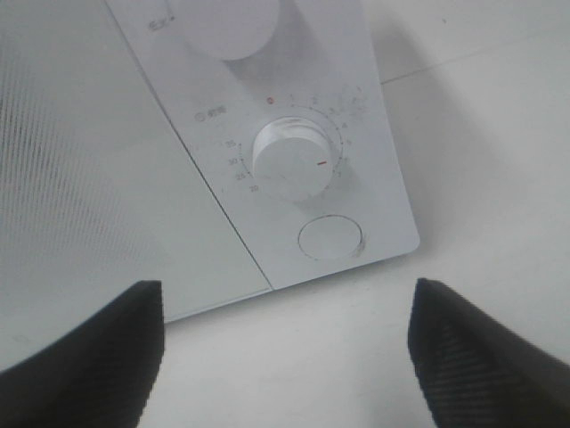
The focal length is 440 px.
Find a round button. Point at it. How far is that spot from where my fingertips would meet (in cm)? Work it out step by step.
Where the fingertips would meet: at (285, 313), depth ~ 12.0 cm
Round button: at (331, 236), depth ~ 24.8 cm
Forward = object depth - fingertip depth = 24.8 - 12.0 = 12.8 cm
Right of the fingertips ~ 2.6 cm
Down from the fingertips ~ -0.9 cm
Distance = sqrt(forward**2 + right**2 + down**2) = sqrt(12.8**2 + 2.6**2 + (-0.9)**2) = 13.1 cm
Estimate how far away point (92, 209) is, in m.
0.23
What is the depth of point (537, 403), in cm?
6.6
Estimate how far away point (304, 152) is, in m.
0.19
